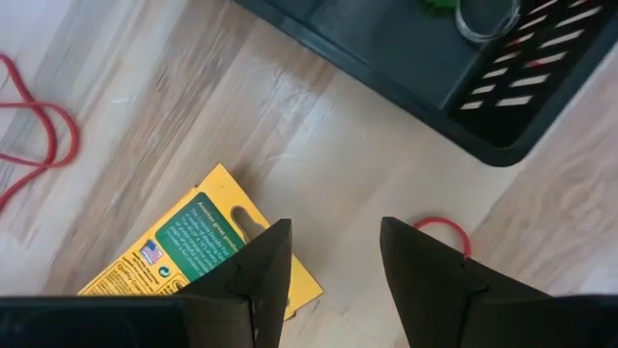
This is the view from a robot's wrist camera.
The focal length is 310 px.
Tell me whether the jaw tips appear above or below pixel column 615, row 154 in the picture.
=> The jaw tips appear below pixel column 615, row 154 in the picture.
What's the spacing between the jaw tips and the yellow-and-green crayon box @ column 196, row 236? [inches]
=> It's 2.7 inches.
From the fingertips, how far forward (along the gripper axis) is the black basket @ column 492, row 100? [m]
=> Still 0.006 metres.
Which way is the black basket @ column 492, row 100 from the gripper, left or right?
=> Right, I think.
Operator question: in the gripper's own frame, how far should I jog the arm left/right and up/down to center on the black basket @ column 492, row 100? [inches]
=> Move the gripper 1.9 inches right and 1.7 inches up.
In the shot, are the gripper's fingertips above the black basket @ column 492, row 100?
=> No.
